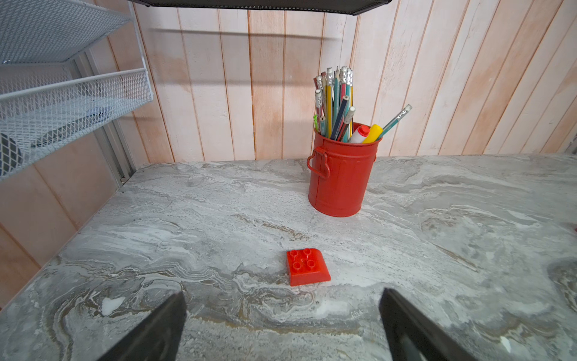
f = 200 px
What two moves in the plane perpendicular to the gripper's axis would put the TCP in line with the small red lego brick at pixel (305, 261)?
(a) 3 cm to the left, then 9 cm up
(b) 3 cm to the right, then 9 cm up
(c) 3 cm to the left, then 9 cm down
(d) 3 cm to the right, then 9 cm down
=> (d)
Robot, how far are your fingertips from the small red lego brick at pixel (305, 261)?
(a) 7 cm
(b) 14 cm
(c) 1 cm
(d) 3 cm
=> (b)
